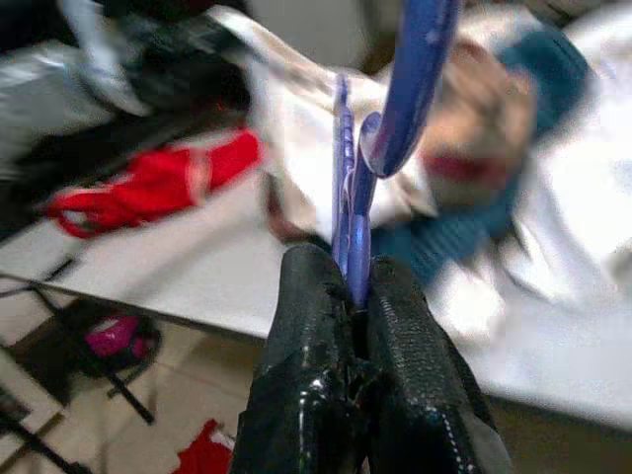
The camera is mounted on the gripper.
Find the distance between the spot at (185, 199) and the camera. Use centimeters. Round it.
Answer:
~66cm
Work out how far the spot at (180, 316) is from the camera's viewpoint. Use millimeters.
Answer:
~383mm
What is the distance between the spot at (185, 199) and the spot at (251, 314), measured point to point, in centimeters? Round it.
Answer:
~38cm
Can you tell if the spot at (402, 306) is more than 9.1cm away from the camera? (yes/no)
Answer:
No
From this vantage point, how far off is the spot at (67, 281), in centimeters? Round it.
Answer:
~57cm
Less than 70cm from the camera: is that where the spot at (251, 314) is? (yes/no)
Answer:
Yes
